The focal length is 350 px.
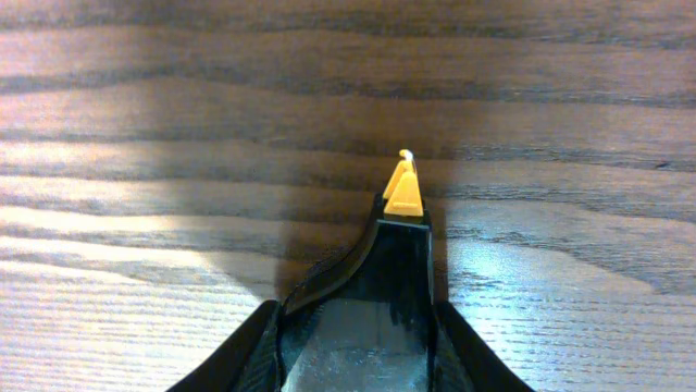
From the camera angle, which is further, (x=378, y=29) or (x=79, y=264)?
(x=79, y=264)

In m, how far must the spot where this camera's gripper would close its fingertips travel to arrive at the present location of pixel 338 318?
0.016

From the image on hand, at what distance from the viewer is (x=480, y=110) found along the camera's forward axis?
7.2 centimetres

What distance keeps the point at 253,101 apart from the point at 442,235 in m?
0.053

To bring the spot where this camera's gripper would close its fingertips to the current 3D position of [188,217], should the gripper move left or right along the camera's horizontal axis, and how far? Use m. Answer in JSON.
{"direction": "left", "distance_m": 0.041}

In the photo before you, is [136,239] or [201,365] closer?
[201,365]

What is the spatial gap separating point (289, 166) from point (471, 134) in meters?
0.041

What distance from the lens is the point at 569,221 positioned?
0.081 m

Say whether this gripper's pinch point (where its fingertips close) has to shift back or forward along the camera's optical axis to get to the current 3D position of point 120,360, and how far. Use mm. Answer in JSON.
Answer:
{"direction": "forward", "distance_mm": 25}

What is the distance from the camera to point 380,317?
0.079 metres

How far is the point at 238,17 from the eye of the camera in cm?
6.8

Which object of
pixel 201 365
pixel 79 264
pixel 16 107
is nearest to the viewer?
pixel 201 365

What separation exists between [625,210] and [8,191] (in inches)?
6.02

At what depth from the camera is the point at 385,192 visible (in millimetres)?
74

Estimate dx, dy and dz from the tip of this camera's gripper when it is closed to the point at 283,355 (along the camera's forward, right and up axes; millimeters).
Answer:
(-9, -16, -5)

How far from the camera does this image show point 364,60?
0.070 meters

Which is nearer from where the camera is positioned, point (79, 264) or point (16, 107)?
point (16, 107)

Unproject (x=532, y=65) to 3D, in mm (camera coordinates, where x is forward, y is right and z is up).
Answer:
(67, 35, 25)

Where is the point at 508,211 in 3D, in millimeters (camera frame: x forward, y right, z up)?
(82, 36, -3)

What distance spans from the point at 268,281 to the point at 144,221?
3.6 centimetres

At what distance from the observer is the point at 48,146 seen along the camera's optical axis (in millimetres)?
85

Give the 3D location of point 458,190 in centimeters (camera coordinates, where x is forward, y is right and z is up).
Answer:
(8.0, 2.4, 0.2)

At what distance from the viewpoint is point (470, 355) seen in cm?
6.5

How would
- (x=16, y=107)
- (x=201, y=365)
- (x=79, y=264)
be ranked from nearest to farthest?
(x=201, y=365), (x=16, y=107), (x=79, y=264)

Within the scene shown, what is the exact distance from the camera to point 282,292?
0.099 meters

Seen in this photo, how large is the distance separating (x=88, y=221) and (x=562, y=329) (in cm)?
13.2

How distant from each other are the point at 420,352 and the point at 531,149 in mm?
51
